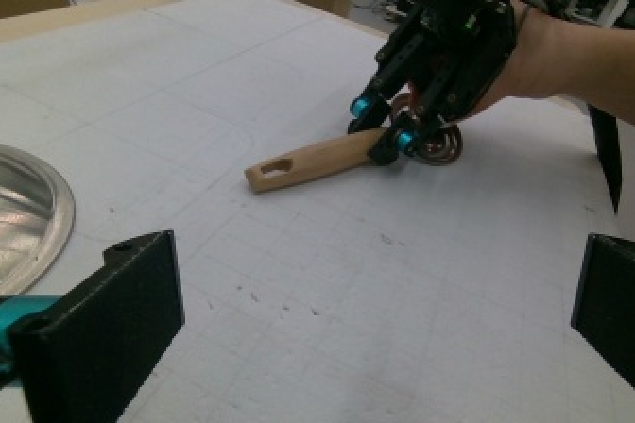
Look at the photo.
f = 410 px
What would you say the width of the handle is in inches?

1.0

Along the viewing direction, how far away is the handle in inches?

10.9

